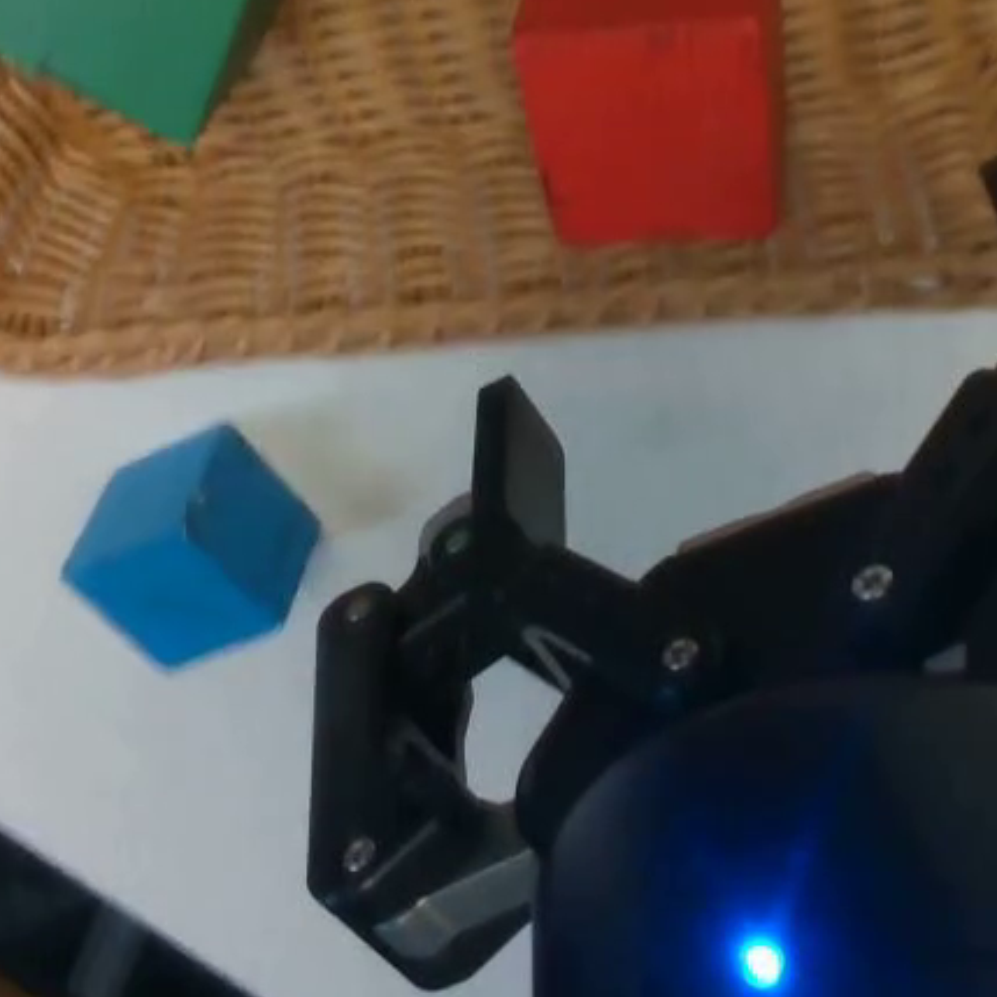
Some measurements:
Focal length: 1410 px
<question>what is distance of the red block located at (651, 73) to the camera
(Unit: cm)</question>
<answer>27.3 cm</answer>
<question>The blue block located at (189, 544) — how wide is it in reality in cm?</question>
<answer>6.6 cm</answer>
<question>Which of the woven wicker basket and the blue block located at (189, 544) is the camera farther from?</question>
<answer>The blue block</answer>
<question>What's the distance to the green block located at (115, 1) from the camera position in cm?</question>
<answer>27.5 cm</answer>
